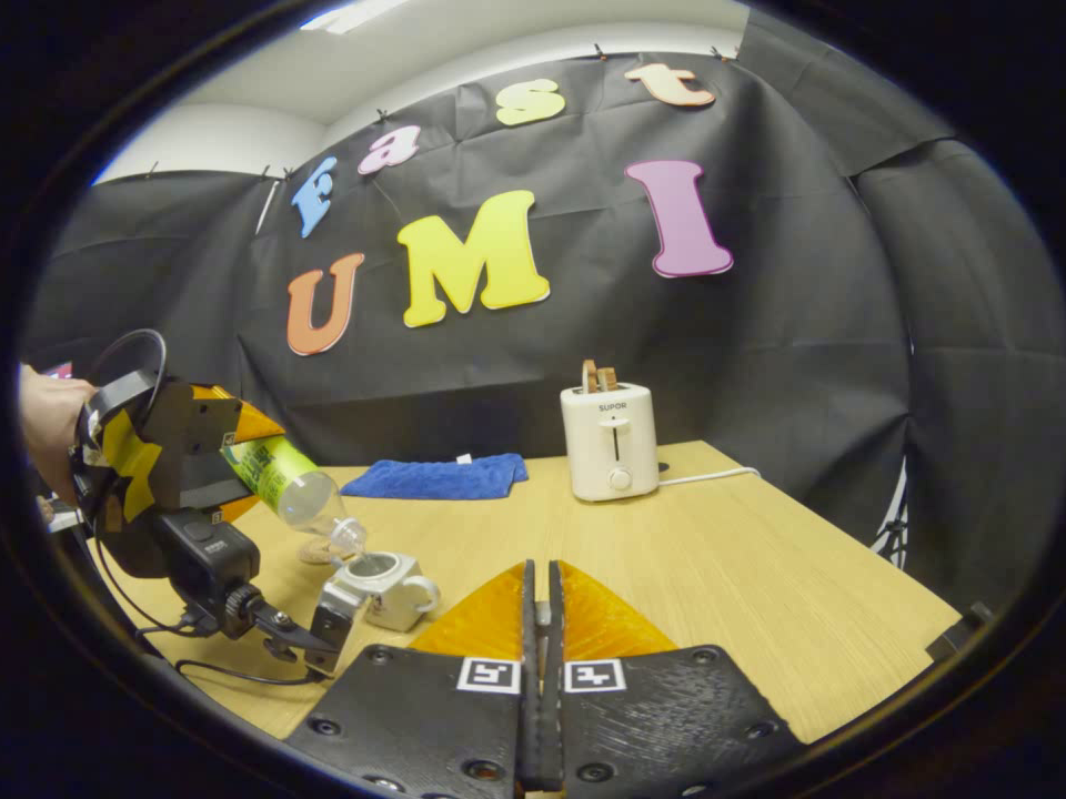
Input: Measure the width of the white toaster at pixel (x=611, y=436) from the image.
A. 8.2 cm
B. 12.0 cm
Output: B.
Input: Looking at this photo, what's the depth of the blue cloth at pixel (x=398, y=481)?
A. 39.5 cm
B. 60.8 cm
C. 25.7 cm
Output: B.
